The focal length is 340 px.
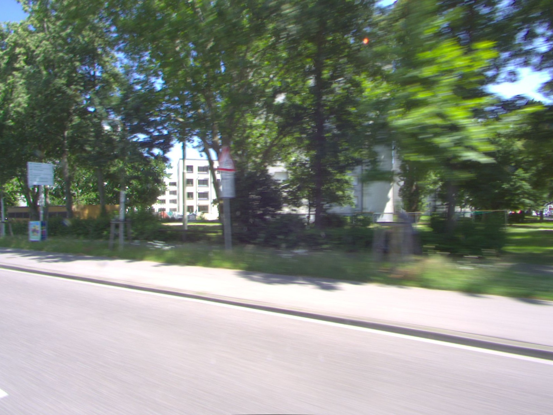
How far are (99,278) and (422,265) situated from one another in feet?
25.1

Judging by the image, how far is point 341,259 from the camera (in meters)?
7.36

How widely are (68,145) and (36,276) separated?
12796mm

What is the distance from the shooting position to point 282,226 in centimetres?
1357

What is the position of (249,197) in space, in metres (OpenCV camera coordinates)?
(-1.16, -0.41, 14.38)

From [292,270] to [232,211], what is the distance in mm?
7026

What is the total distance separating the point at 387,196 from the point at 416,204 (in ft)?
18.2

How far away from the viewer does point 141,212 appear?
1922cm

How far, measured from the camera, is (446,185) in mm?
11651

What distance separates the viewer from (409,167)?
23.7ft

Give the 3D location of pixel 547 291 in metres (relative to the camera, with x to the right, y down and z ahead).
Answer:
(4.70, 1.40, 5.92)

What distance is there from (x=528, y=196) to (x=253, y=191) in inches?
1477

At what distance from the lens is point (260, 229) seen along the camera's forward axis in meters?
14.5

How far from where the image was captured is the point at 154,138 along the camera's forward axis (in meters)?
12.5

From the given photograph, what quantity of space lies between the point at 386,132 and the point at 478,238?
461 cm

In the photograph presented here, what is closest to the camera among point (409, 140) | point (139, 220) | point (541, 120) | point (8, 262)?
point (409, 140)

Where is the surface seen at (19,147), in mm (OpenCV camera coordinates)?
(-13954, -3117, 18317)

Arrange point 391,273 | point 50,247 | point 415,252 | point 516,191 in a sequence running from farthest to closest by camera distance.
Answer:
point 516,191, point 50,247, point 415,252, point 391,273

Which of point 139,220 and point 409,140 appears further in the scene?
point 139,220

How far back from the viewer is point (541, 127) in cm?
1052

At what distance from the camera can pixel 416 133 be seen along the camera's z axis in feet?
23.0

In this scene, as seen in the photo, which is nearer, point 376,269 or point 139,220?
point 376,269

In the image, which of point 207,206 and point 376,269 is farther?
point 207,206
